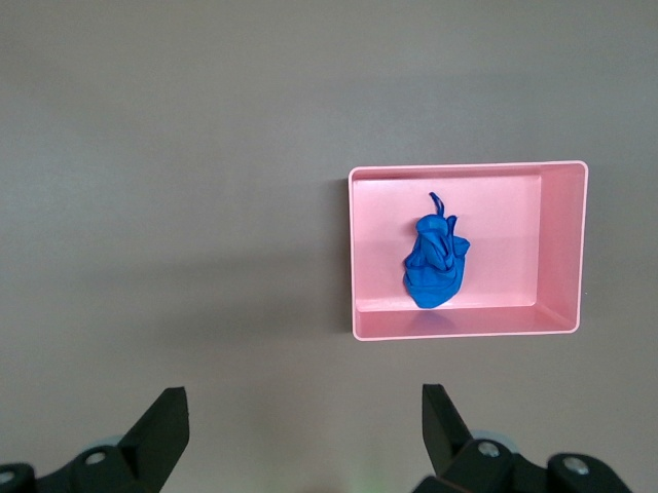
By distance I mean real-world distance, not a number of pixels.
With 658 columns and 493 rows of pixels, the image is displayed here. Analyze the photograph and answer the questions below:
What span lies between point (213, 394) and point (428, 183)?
0.493 metres

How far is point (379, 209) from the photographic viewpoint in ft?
2.030

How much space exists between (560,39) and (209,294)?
0.659 metres

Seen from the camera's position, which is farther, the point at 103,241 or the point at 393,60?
the point at 103,241

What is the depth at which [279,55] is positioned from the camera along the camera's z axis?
58.5cm

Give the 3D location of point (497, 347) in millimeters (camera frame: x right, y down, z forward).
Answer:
(272, 164, 650)

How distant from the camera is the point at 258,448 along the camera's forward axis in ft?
2.226

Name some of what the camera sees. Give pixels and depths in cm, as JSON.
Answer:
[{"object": "pink bin", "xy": [463, 327], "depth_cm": 57.0}, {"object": "blue wad", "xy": [433, 262], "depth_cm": 58.1}]

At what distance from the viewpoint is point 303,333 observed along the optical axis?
64.8 cm

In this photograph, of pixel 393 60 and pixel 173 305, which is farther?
pixel 173 305

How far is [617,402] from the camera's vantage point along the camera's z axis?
26.14 inches

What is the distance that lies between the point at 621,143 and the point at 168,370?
2.634 feet

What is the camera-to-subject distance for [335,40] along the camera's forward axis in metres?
0.581

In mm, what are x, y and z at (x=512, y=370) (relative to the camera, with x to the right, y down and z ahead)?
(300, 203, 656)

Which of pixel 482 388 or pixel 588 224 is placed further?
pixel 482 388

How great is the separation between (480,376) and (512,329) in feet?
0.461

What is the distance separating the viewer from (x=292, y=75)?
0.589 metres

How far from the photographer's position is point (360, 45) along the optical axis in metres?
0.582
